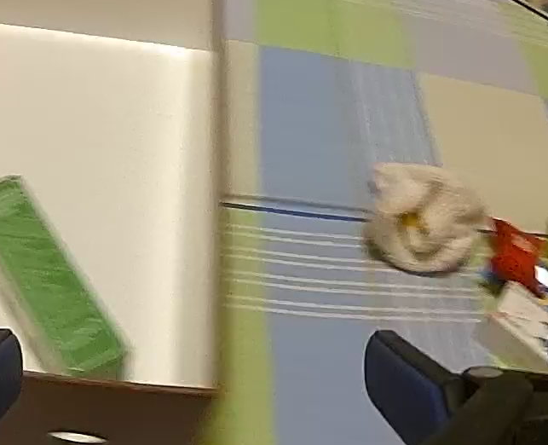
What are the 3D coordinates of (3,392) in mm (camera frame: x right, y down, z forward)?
(-54, 35, 117)

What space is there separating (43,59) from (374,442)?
0.350 m

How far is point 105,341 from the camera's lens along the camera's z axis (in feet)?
0.855

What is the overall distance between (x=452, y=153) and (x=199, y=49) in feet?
0.716

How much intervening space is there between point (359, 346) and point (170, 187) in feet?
0.503

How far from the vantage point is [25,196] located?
29.5cm

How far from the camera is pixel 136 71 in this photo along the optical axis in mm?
456

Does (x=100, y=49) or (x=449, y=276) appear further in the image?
(x=100, y=49)

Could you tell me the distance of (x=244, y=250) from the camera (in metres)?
0.387

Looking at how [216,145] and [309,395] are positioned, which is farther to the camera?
[309,395]

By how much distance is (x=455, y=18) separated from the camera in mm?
636

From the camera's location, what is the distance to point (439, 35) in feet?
1.979

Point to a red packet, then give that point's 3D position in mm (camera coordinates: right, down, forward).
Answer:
(515, 250), at (160, 20, 399)

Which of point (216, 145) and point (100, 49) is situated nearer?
point (216, 145)

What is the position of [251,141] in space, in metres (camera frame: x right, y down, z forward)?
(-0.015, -0.057, 0.445)

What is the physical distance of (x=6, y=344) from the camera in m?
0.121

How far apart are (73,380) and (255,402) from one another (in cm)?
15.7

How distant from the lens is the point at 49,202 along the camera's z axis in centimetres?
36.5

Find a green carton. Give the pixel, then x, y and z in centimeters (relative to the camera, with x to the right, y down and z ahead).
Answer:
(42, 275), at (-10.4, 2.5, 27.1)
